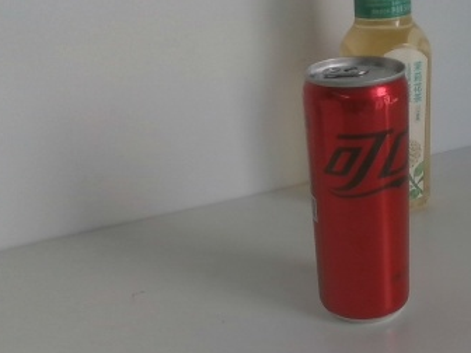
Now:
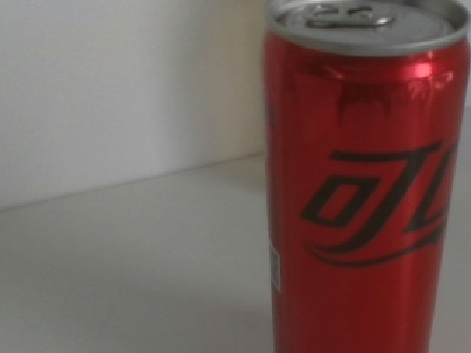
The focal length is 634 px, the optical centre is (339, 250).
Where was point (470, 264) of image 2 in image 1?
[454, 237]
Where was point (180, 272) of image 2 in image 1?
[261, 247]
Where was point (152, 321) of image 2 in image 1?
[245, 271]
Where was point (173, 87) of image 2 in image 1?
[256, 135]
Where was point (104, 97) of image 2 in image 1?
[213, 143]
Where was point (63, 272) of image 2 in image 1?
[189, 249]
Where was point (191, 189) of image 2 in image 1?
[268, 204]
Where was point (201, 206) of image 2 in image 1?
[275, 213]
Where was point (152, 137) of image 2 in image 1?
[242, 170]
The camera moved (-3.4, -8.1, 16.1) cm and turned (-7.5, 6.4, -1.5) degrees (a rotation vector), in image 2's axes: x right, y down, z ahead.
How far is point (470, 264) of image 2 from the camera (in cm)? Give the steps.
Match in image 1: (454, 237)
Lens distortion: small
With the camera's turn undone = (454, 237) rotated by (7.5, -6.4, 1.5) degrees = (384, 156)
Shift in y = 156 - 264 = -108 px
Pixels from centre = 156 - 250 = -94 px
Depth = (focal length · move down - pixels from centre · move ahead) / shift = (634 · (-8.1) - (-94) · 16.1) / (-108) = (-5135.4 - (-1513.4)) / (-108) = -3622 / (-108) = 33.5 cm
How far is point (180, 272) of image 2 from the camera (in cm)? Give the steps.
Match in image 1: (261, 247)
Lens distortion: small
With the camera's turn undone = (261, 247) rotated by (7.5, -6.4, 1.5) degrees = (188, 159)
Shift in y = 159 - 272 = -113 px
Pixels from centre = 159 - 250 = -91 px
Depth = (focal length · move down - pixels from centre · move ahead) / shift = (634 · (-8.1) - (-91) · 16.1) / (-113) = (-5135.4 - (-1465.1)) / (-113) = -3670.3 / (-113) = 32.5 cm
